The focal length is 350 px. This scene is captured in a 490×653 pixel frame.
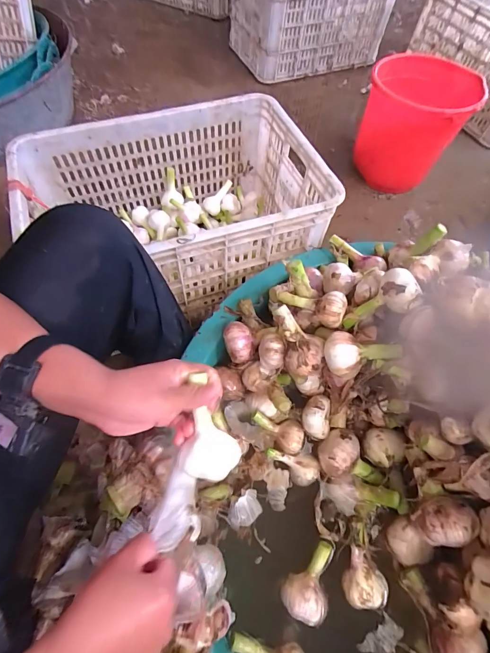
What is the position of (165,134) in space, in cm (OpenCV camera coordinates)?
(-17.1, -41.3, 72.0)

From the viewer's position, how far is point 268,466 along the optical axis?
0.490m

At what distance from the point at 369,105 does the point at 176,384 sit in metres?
0.868

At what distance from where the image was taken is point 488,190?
1.064 m

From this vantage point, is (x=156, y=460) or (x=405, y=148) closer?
(x=156, y=460)

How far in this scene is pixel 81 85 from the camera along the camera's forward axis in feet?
4.144

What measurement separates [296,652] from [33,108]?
1.256 metres

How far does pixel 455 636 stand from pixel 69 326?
544 millimetres

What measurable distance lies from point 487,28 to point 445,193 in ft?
1.726

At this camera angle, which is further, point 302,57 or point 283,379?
point 302,57

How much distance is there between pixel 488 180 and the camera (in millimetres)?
1080

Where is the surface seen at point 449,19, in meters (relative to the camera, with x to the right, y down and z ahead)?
(0.676, -1.021, 1.123)

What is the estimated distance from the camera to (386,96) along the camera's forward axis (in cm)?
81.0

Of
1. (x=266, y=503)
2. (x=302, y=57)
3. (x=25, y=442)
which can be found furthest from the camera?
(x=302, y=57)

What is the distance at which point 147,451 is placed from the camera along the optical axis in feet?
1.426

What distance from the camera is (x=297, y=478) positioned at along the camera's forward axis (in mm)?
486

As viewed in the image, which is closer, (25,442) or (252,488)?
(25,442)

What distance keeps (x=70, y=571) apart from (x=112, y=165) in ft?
2.352

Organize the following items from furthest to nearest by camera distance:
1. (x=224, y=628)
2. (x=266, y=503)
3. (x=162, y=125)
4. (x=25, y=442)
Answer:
1. (x=162, y=125)
2. (x=266, y=503)
3. (x=224, y=628)
4. (x=25, y=442)

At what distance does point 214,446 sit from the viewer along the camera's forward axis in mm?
327

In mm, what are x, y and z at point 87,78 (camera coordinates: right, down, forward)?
(-610, -960, 1286)

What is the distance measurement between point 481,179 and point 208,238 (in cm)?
101.8

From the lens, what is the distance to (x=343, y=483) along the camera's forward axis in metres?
0.488
